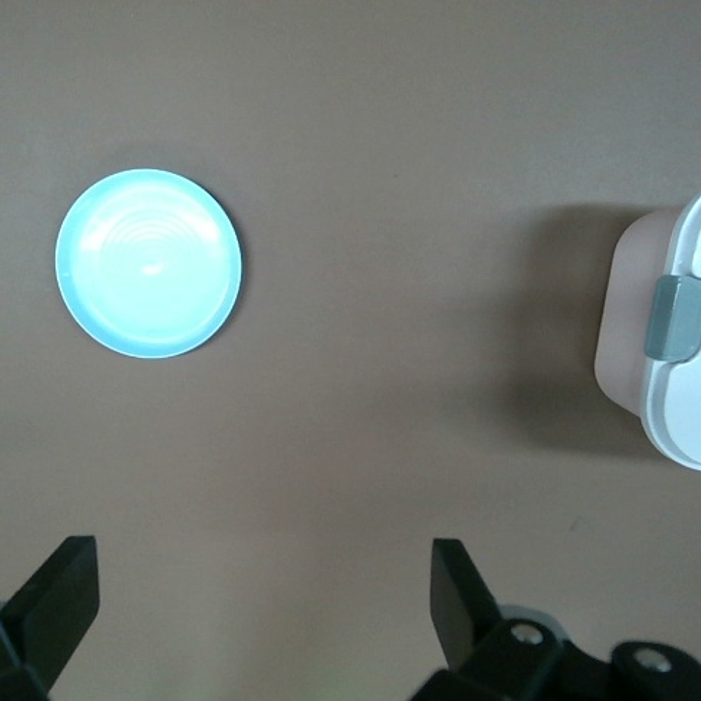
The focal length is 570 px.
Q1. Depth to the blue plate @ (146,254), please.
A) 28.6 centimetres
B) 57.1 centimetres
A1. B) 57.1 centimetres

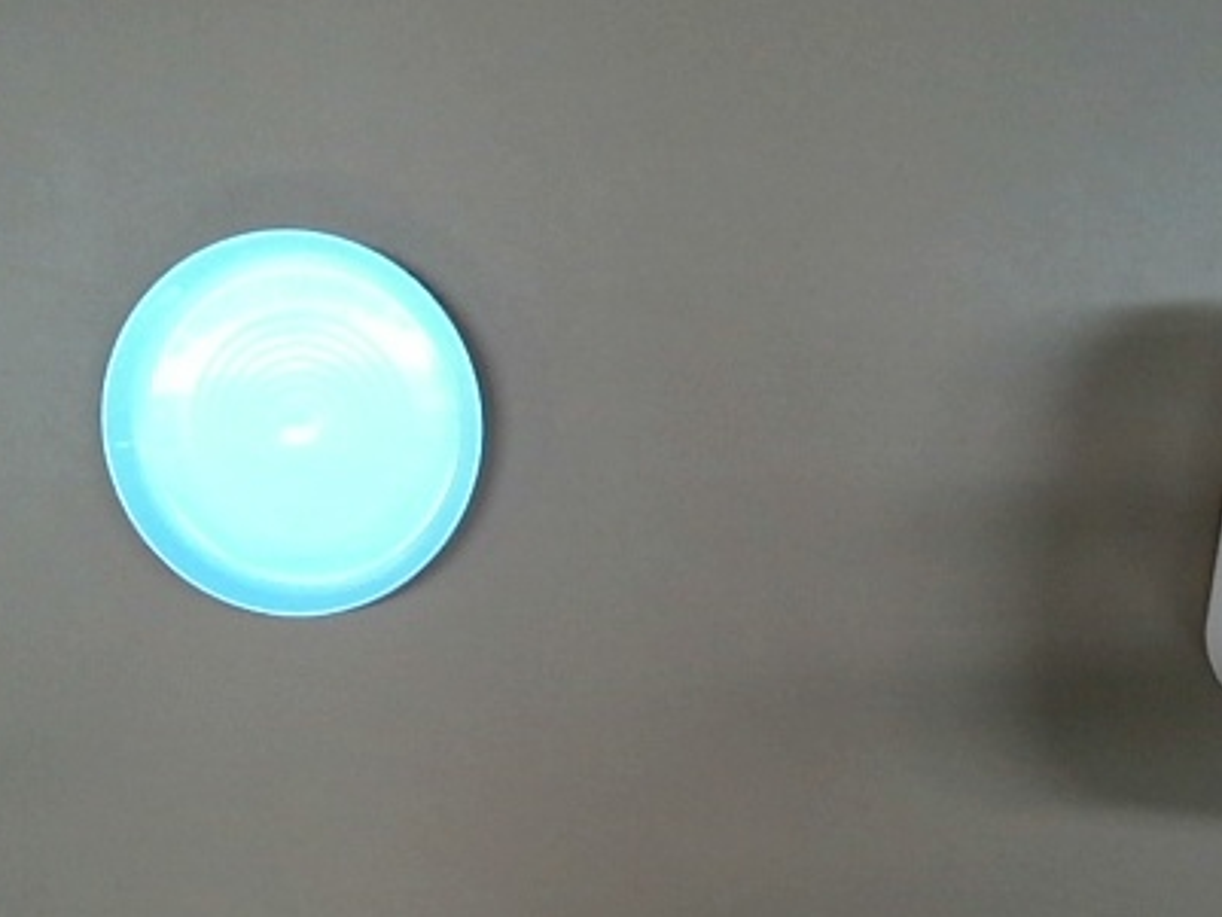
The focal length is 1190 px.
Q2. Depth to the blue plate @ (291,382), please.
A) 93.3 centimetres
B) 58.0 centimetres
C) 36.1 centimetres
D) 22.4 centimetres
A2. B) 58.0 centimetres

